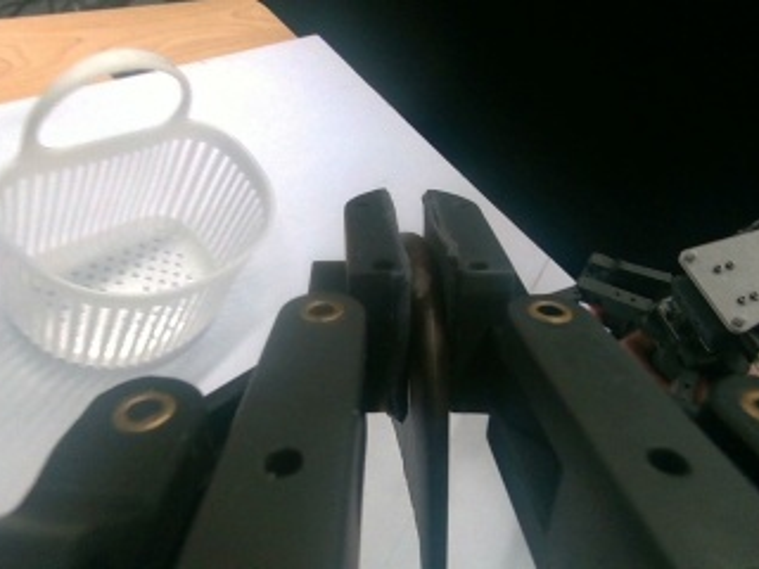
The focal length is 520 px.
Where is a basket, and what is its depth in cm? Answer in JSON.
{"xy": [124, 254], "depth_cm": 32.8}
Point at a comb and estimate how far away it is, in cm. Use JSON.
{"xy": [421, 392], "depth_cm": 9.2}
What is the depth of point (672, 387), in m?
0.32
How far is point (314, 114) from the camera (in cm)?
53.0
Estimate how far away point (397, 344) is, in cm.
9.1
